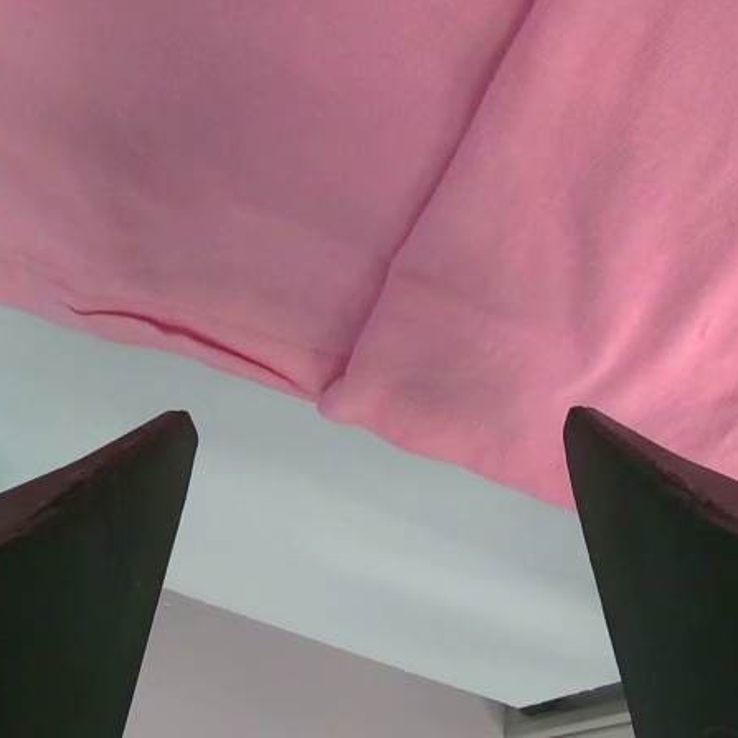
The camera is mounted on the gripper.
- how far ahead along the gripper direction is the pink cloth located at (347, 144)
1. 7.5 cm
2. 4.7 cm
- 2
